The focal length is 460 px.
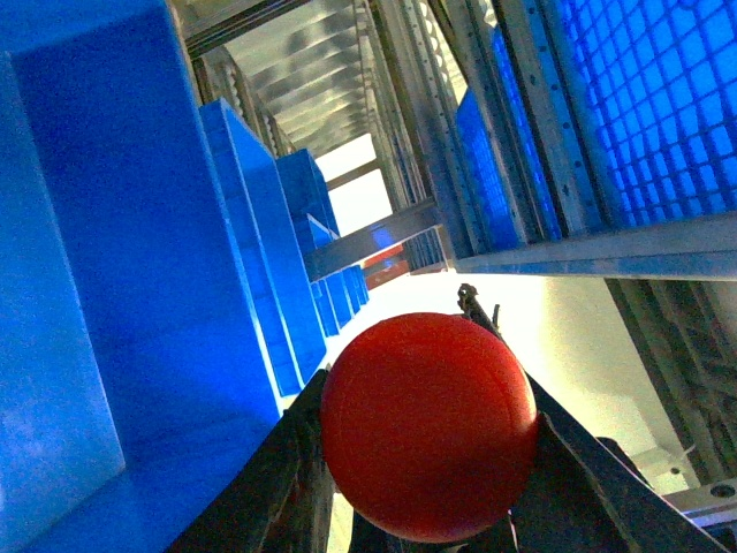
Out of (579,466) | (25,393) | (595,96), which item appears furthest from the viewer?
(595,96)

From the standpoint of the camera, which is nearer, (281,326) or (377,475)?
(377,475)

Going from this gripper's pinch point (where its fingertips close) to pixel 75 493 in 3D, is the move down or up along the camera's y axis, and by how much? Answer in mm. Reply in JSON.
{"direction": "down", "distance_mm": 141}

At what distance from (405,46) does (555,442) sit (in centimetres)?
100.9

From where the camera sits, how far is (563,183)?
476 mm

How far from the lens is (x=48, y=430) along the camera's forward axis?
34.4 cm

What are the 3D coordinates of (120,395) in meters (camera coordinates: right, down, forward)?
(-0.226, 0.102, 0.415)

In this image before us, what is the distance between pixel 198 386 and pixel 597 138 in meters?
0.450

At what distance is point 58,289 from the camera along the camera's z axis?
39.4cm

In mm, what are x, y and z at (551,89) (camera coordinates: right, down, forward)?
(183, -195, 459)

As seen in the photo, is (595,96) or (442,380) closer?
(442,380)

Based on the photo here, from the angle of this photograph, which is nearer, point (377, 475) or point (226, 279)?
point (377, 475)

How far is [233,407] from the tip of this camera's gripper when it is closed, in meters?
0.361

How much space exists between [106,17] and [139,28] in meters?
0.027

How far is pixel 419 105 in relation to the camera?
94.1 cm

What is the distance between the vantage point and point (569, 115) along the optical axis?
45.7 cm

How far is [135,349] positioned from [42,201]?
6.11 inches

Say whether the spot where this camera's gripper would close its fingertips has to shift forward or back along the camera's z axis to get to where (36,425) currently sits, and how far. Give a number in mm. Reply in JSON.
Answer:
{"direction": "forward", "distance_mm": 233}

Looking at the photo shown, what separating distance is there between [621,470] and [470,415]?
0.072 feet

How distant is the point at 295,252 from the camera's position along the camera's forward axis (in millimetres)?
871

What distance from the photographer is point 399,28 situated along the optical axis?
0.941 meters

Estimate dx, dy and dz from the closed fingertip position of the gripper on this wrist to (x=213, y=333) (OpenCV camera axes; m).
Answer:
(-0.151, 0.025, 0.320)

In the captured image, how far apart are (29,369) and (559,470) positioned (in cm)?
39.6

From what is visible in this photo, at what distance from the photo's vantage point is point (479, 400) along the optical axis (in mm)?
73

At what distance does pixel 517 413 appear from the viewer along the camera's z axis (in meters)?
0.073

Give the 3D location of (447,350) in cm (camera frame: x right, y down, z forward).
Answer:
(1.3, 1.1, 7.5)

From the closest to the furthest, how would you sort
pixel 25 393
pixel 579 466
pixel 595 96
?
pixel 579 466 < pixel 25 393 < pixel 595 96
